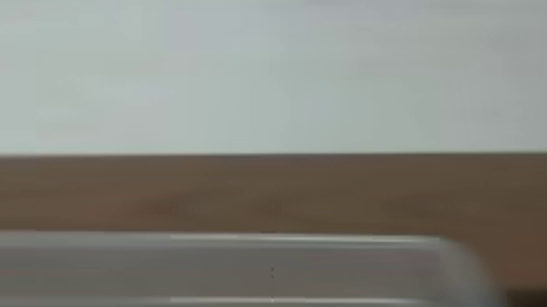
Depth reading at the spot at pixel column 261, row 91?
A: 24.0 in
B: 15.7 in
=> A
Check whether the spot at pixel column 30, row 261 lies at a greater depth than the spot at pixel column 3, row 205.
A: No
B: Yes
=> A
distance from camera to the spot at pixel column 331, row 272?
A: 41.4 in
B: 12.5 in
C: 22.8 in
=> B
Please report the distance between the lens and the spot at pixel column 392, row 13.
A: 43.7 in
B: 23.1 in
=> B
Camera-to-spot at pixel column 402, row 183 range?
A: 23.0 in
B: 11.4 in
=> A
